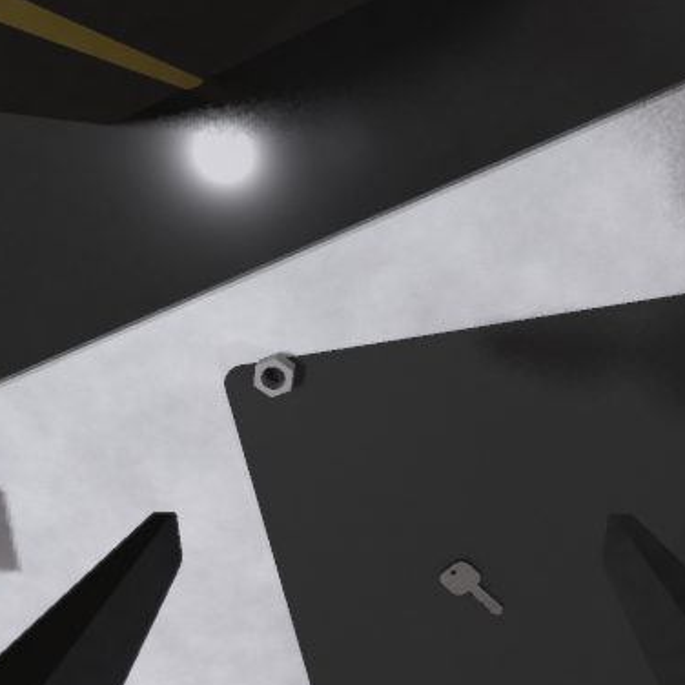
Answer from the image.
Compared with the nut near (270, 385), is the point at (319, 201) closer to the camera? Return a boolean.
false
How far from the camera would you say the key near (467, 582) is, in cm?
33 cm
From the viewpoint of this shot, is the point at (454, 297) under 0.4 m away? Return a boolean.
true
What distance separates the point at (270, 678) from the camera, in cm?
37 cm
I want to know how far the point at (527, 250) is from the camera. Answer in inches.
11 in
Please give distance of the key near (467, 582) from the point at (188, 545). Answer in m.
0.17 m
